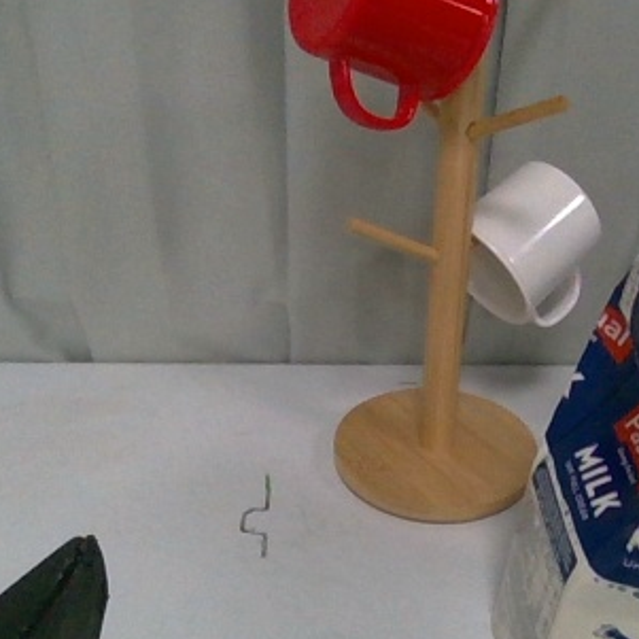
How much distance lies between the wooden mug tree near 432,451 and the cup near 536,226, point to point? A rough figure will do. ~15 cm
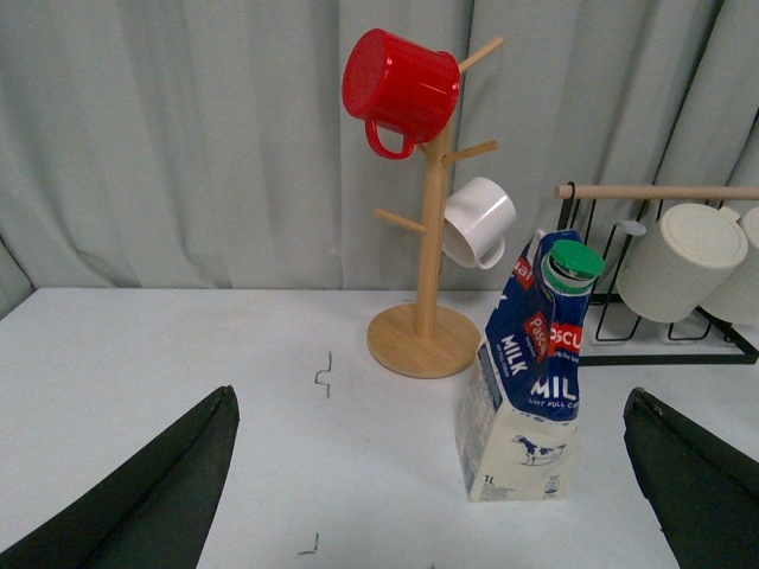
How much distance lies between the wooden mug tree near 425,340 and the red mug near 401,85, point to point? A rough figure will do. ~27 cm
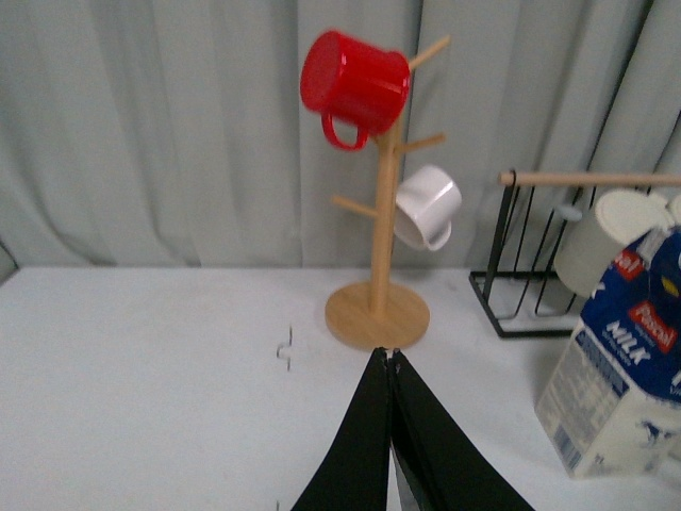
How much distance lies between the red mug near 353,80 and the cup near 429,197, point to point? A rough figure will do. ~16 cm
